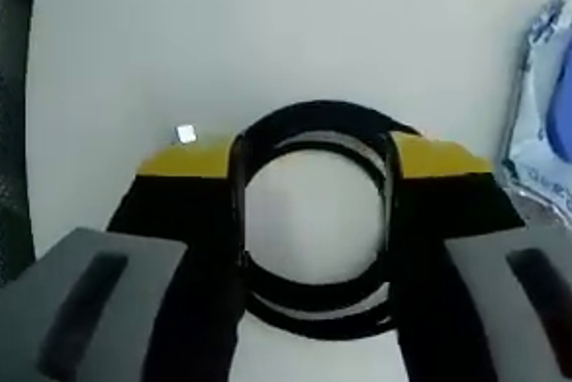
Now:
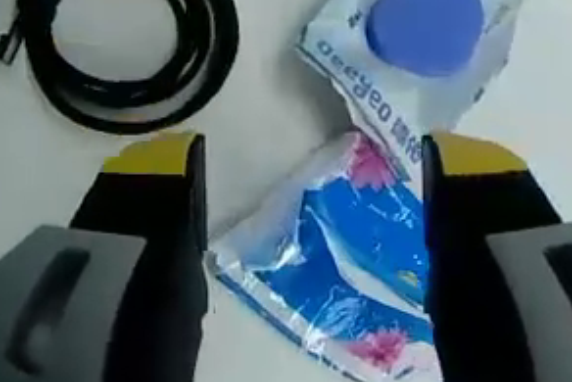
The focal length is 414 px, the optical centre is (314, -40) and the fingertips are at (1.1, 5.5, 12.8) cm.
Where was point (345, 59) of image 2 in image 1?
[550, 177]
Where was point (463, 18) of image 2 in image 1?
out of view
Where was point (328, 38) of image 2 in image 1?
[530, 162]
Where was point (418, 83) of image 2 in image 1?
out of view
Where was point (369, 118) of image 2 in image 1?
out of view
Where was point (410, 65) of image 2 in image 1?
out of view
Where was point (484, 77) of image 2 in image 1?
out of view
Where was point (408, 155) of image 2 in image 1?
out of view
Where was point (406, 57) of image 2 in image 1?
out of view
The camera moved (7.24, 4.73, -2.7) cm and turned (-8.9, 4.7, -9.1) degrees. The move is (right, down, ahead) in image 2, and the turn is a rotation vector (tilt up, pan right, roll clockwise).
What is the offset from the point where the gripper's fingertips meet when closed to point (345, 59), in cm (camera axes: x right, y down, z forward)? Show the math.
In image 1: (550, 177)
Lens distortion: too large to triangulate
Depth by eye ≈ 22.1 cm
Right of the camera = (x - centre x) × depth / focal length = (345 - 314) × 22.1 / 414 = 1.7 cm
Down from the camera = (y - centre y) × depth / focal length = (59 - (-40)) × 22.1 / 414 = 5.3 cm
From the fingertips = (right, down, depth) - fingertips = (1.7, 5.3, 22.1) - (1.1, 5.5, 12.8) = (0.6, -0.2, 9.3) cm
Would closing now pinch that exact spot? no
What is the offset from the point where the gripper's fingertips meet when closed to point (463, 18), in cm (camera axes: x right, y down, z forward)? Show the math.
In image 1: out of view, so can't triangulate
Depth by eye ≈ 27.5 cm
Right of the camera ≈ 10.4 cm
Down from the camera ≈ 4.1 cm
From the fingertips = (right, down, depth) - fingertips = (10.4, 4.1, 27.5) - (1.1, 5.5, 12.8) = (9.3, -1.4, 14.7) cm
Would closing now pinch that exact spot? no
